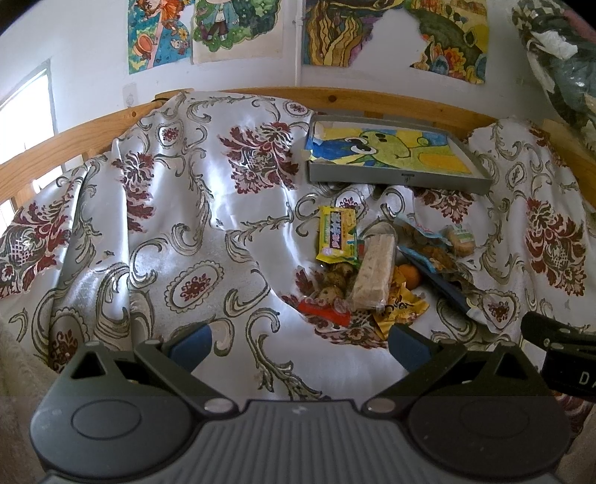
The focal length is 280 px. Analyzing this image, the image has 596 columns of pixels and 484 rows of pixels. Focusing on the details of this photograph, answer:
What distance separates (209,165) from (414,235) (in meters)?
0.321

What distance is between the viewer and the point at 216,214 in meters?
0.365

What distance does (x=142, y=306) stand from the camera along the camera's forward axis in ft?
0.839

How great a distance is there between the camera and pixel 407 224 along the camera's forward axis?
14.59 inches

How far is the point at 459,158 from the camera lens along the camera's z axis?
1.742 ft

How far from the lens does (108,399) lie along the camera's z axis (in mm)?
52

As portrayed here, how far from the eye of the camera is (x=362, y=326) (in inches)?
11.12

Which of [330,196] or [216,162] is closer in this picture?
[216,162]

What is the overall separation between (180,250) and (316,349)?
0.217 m

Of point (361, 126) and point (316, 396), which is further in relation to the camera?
point (361, 126)

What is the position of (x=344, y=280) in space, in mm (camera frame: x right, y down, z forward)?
(53, 27, 334)

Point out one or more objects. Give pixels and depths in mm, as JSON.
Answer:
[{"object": "red wrapper", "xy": [325, 314], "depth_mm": 297}, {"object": "flowered cloth", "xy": [178, 231], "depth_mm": 347}]

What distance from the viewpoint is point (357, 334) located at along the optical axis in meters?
0.273

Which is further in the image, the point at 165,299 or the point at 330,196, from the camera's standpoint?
the point at 330,196

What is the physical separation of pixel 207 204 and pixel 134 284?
143mm

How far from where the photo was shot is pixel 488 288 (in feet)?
1.029

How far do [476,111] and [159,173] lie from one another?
82.8 cm

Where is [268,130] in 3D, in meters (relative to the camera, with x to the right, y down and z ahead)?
(-0.062, -0.247, 0.493)
